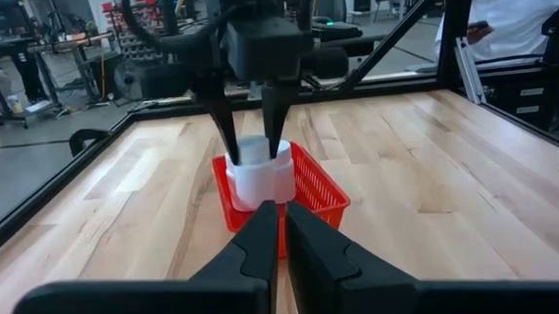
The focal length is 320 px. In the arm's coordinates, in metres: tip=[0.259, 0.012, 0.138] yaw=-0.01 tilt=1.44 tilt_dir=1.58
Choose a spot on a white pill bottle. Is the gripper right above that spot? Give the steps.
White pill bottle: pixel (259, 176)
Where the gripper would land: below the picture
Error right in the picture ≈ -0.016 m
Error up in the picture ≈ 0.197 m
Picture right, in the arm's axes = (cos(yaw), sin(yaw)) = (cos(-0.01), sin(-0.01)) = (1.000, -0.010)
Picture up, in the arm's axes = (-sin(yaw), cos(yaw)) = (0.010, 1.000)
Move = error right · picture right + error up · picture up = -0.016 · (1.000, -0.010) + 0.197 · (0.010, 1.000) = (-0.014, 0.197) m
Target = tip + move = (0.259, 0.012) + (-0.014, 0.197) = (0.245, 0.209) m
Distance to move = √((-0.014)² + 0.197²) = 0.197 m
Lined up (within 0.02 m)? 0.197 ≥ 0.02, so no
